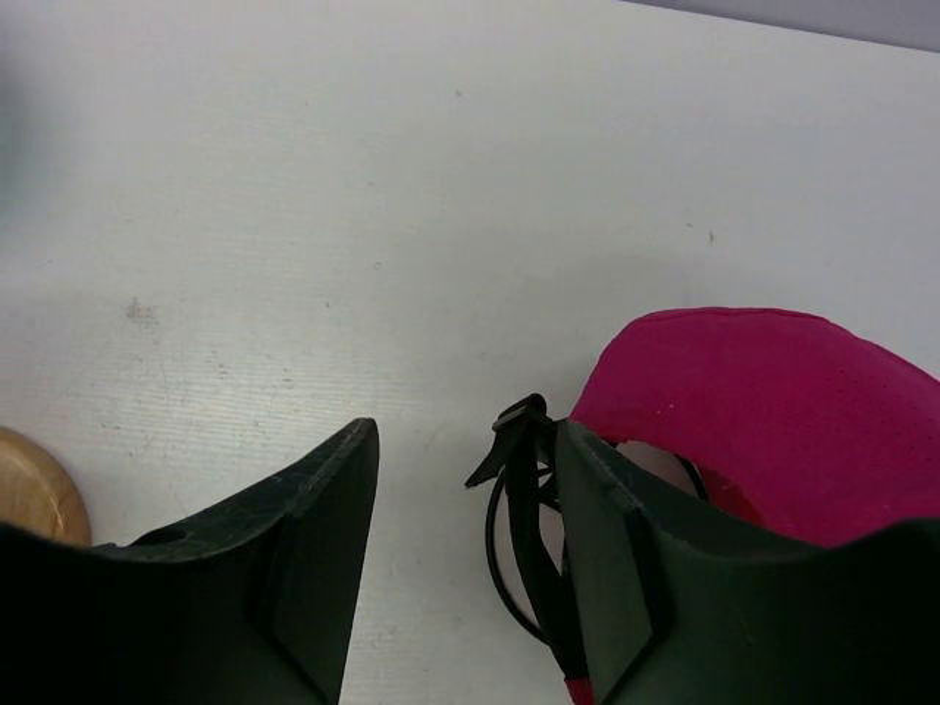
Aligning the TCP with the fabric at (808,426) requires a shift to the right.
